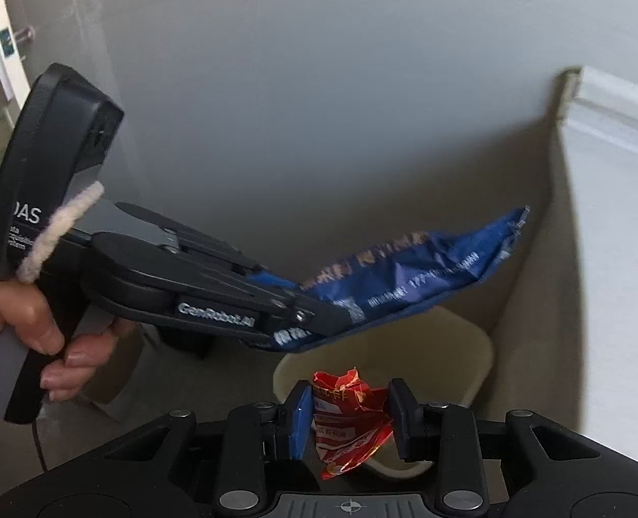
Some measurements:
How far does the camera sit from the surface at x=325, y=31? around 35.2 cm
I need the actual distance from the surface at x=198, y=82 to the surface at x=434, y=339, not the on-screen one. around 48.7 cm
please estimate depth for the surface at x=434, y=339 around 51.1 cm
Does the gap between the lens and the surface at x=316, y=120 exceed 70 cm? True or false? false
